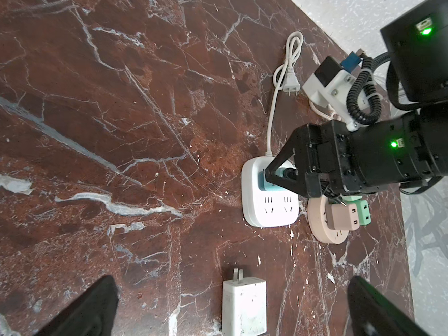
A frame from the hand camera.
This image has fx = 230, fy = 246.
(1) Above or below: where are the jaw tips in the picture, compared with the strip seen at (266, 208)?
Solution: below
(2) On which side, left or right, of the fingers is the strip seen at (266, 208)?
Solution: right
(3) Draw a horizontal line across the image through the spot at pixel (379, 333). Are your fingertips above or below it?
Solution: above
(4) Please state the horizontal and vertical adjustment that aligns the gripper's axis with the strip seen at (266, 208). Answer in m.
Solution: 0.048 right and 0.116 down
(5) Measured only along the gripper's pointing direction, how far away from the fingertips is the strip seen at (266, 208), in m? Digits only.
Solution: 0.202
